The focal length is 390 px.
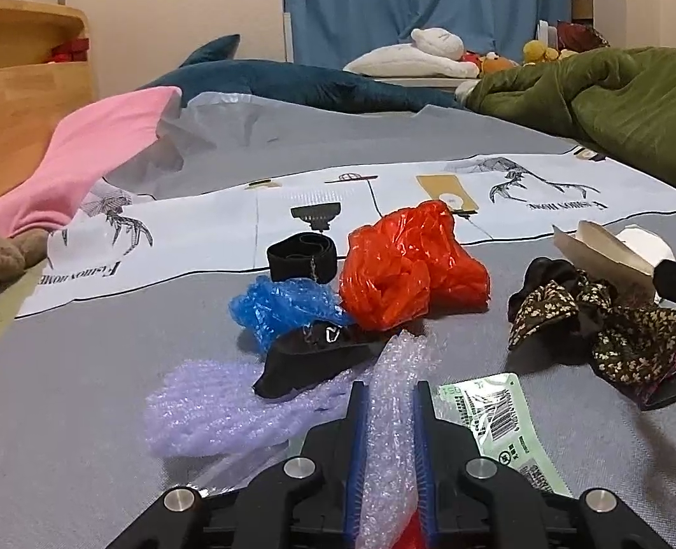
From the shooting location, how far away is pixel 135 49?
102.3 cm

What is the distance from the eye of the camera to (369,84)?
3.630 feet

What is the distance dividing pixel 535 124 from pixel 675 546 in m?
1.019

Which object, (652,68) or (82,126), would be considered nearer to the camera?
(652,68)

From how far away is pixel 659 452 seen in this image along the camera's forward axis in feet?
0.436

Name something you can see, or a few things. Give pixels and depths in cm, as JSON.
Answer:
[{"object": "green label", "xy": [503, 428], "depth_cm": 16.5}, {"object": "white printed sheet", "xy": [583, 189], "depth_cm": 47.6}]

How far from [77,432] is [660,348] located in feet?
1.151

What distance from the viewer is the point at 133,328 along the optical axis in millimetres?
280

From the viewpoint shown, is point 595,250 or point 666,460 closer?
point 666,460

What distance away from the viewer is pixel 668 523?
99 mm

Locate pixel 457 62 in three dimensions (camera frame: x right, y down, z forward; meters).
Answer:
(0.422, -0.810, 1.276)

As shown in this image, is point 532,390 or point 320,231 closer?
point 532,390

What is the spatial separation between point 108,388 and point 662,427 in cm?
34.0

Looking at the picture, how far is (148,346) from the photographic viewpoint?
25.9 cm

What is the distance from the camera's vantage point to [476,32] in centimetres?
159.1

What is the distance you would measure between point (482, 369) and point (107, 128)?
3.106 ft

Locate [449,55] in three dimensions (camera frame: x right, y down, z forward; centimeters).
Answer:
(39.1, -84.2, 127.7)

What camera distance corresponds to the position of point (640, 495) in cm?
11.7
